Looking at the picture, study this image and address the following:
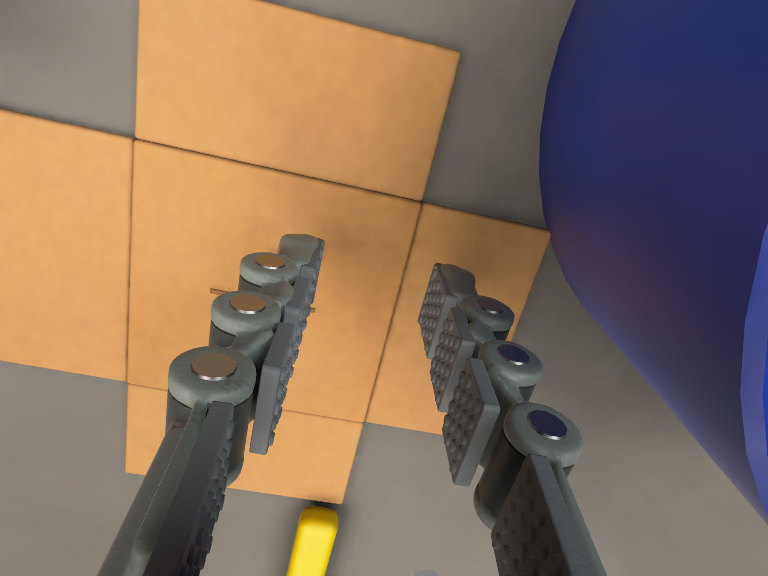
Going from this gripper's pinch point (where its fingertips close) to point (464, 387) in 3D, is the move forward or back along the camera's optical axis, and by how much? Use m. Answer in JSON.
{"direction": "back", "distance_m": 0.036}

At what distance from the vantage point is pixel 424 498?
0.24 meters

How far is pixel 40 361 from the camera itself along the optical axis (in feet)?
0.67

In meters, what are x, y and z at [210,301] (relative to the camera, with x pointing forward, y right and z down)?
(0.195, -0.066, 0.005)

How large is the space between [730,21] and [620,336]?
88 mm

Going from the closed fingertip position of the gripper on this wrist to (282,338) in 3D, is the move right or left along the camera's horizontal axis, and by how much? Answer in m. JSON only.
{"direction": "left", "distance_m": 0.018}

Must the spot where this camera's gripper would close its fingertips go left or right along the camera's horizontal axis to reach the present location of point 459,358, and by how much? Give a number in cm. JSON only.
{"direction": "right", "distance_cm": 2.2}

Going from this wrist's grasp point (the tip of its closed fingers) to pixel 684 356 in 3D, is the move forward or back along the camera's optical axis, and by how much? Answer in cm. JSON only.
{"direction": "back", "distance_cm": 4.4}

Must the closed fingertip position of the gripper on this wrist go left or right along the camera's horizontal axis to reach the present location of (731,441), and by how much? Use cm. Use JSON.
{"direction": "right", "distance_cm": 7.0}

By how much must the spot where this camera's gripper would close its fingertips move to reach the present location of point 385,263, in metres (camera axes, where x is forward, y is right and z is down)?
(0.041, 0.004, -0.015)

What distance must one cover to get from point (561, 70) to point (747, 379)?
11.1 cm

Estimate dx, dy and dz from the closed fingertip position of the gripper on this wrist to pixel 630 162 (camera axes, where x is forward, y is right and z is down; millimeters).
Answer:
(-35, 58, -34)

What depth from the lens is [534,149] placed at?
0.584 ft

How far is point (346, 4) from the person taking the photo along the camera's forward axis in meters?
0.16

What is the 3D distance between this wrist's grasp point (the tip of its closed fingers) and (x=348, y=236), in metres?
0.04

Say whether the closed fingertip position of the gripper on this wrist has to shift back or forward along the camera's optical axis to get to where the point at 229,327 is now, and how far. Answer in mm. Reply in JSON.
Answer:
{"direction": "back", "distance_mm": 43}

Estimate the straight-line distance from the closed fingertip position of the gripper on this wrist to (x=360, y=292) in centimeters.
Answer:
4.6

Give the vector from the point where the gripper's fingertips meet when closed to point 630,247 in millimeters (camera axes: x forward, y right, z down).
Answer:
(-31, 60, -16)

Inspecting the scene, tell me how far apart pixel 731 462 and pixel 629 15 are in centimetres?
10.3

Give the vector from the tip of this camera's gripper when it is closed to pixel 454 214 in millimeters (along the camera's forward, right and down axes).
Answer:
(34, 29, -33)
